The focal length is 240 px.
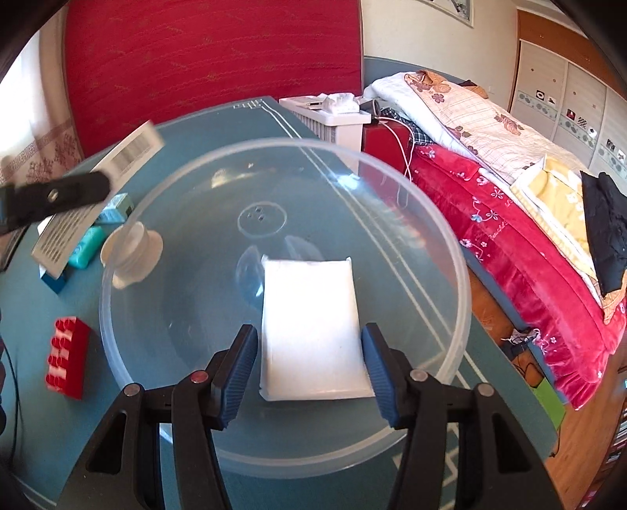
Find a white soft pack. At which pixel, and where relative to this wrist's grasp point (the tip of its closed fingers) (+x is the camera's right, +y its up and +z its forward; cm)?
(308, 306), offset (-0.1, 1.6, -0.2)

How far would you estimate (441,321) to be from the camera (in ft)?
0.456

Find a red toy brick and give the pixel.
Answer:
[66, 356]

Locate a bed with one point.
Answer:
[529,275]

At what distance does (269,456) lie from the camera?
3.72 inches

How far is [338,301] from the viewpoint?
0.129m

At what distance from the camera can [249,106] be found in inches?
18.27

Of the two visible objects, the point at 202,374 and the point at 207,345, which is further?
the point at 207,345

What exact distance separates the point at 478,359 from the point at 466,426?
0.087m

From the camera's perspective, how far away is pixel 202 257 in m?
0.174

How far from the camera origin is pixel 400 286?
160mm

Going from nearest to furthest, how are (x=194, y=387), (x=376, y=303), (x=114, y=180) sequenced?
(x=194, y=387)
(x=114, y=180)
(x=376, y=303)

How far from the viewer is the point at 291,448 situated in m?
0.098

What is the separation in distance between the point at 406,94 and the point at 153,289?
151.9 cm

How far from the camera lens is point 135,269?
0.527 ft

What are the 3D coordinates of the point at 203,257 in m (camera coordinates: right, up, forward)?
(-0.082, 0.008, 0.174)

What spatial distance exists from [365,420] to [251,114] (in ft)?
1.724

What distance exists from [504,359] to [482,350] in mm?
21

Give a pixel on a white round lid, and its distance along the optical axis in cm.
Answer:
(134, 250), 15.8 cm

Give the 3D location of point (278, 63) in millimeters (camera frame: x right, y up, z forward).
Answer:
(-164, 1106, 949)

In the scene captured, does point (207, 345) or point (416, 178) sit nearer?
point (207, 345)
